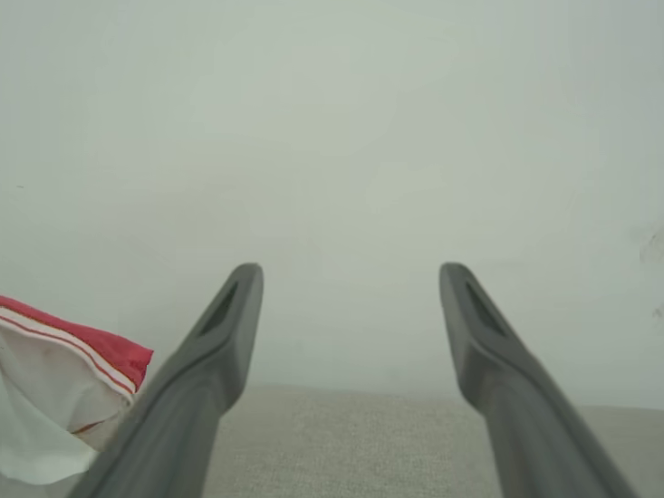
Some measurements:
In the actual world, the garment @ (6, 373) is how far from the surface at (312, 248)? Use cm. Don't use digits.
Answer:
thirty-eight centimetres
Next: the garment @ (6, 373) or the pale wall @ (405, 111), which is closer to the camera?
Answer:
the garment
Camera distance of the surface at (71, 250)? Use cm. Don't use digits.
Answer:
sixty-one centimetres
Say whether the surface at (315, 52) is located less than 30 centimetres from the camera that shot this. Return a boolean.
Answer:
false
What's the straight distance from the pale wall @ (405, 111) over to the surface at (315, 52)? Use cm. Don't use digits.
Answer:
twelve centimetres
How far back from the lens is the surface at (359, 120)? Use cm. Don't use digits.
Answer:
fifty-one centimetres
